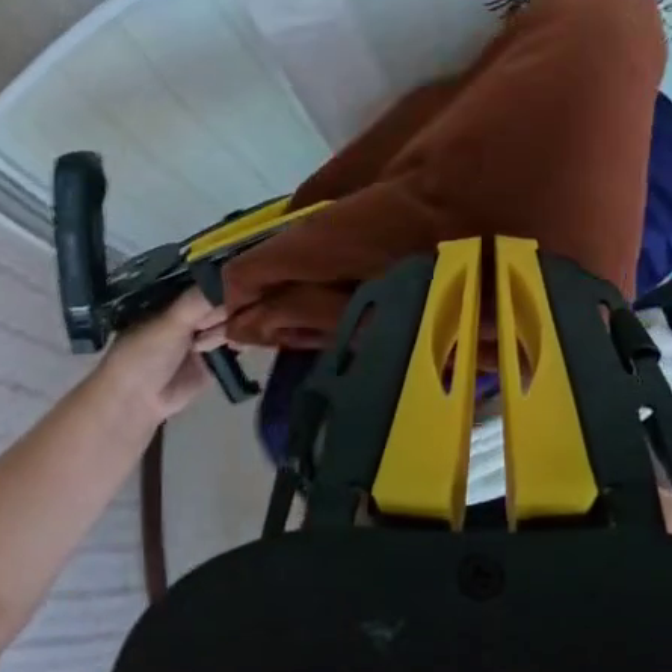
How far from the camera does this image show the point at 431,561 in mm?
53

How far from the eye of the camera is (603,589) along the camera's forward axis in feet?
0.14

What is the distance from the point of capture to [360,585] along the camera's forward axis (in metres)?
0.05

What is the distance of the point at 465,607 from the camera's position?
4.8 centimetres

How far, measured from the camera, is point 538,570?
0.157 ft

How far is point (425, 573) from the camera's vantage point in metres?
0.05

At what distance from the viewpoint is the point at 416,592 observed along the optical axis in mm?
51
